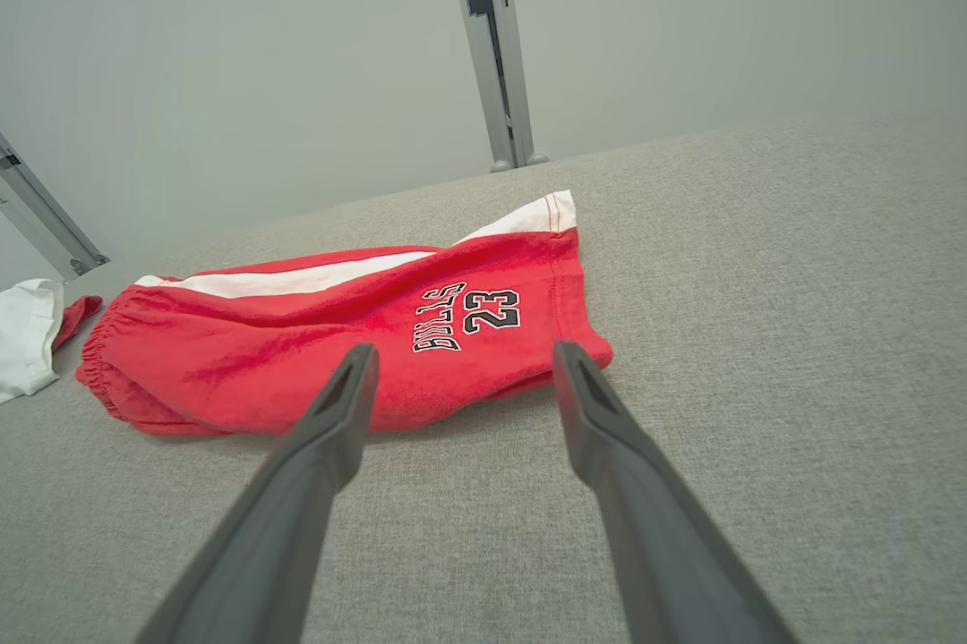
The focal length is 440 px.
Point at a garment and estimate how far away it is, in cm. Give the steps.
Pixel: (216, 347)
Endpoints: (91, 390), (582, 291)
Size in pixels = √((582 - 91)² + (390 - 291)²) = 501 px
Physical size ≈ 30.2 cm
Distance from the camera = focal length × physical size / size in pixels = 440 × 30.2 / 501 = 26.5 cm
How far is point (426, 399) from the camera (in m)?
0.21
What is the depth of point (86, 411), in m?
0.32
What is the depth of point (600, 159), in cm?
42.2
